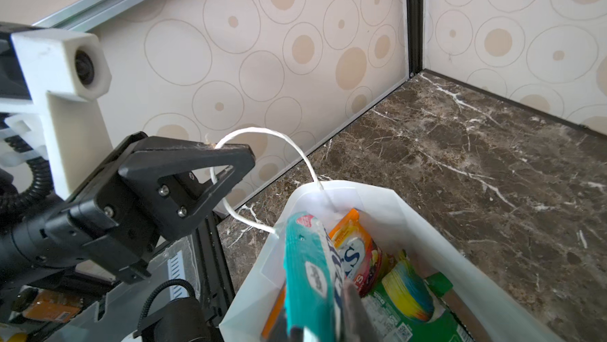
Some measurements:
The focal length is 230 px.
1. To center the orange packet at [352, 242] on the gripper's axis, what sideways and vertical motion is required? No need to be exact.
Shift 3 centimeters to the right and 8 centimeters down.
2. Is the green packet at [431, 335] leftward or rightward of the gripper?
The answer is right.
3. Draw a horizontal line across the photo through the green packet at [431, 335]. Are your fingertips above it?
Yes.
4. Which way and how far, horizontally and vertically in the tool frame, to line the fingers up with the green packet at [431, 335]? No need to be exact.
To center the green packet at [431, 335] on the tool axis, the gripper moves 10 centimeters to the right and 13 centimeters down.
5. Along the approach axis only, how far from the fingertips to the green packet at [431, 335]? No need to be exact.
Around 6 centimeters forward.
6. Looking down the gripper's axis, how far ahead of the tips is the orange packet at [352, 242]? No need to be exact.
11 centimeters from the fingertips.
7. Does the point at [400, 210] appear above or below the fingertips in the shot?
The point at [400, 210] appears above the fingertips in the shot.
